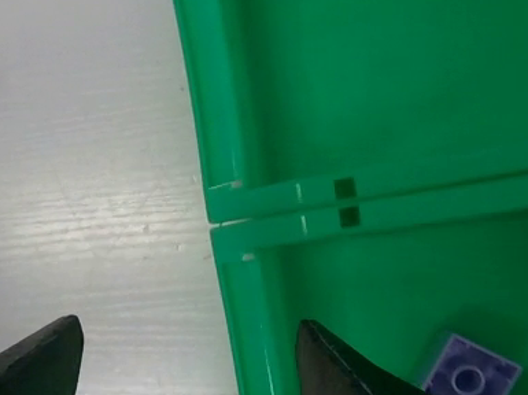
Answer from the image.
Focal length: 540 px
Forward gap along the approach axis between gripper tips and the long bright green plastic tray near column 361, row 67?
~14.1 centimeters

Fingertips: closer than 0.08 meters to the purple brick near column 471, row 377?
No

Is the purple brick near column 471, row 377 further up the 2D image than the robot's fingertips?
No

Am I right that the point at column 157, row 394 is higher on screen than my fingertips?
No

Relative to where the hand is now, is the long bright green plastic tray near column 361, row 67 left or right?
Right

